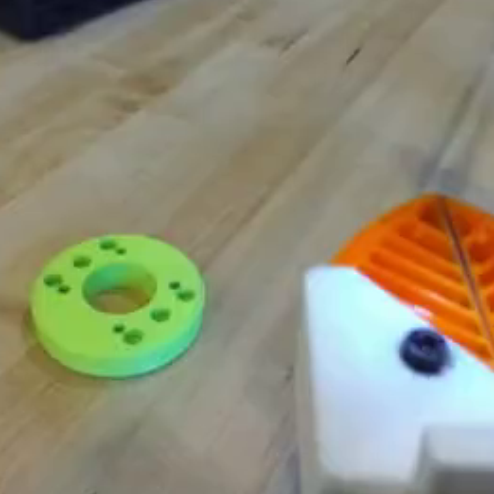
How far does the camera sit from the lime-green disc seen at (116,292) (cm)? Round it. Around 38 cm.
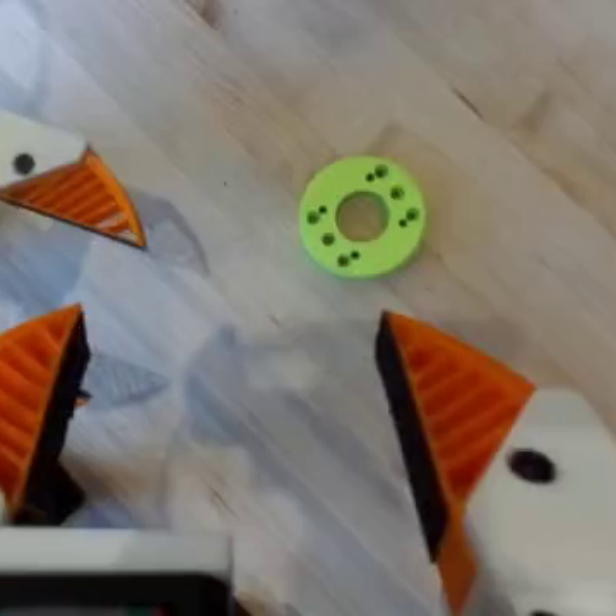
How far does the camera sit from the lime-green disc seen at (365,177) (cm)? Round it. Around 44 cm.
